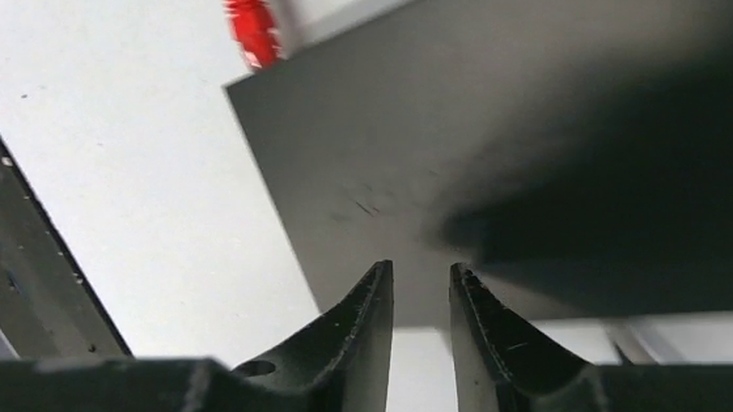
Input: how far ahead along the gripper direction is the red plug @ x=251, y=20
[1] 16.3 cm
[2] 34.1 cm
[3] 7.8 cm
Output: 3
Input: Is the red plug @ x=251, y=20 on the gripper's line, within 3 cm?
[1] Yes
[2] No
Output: 2
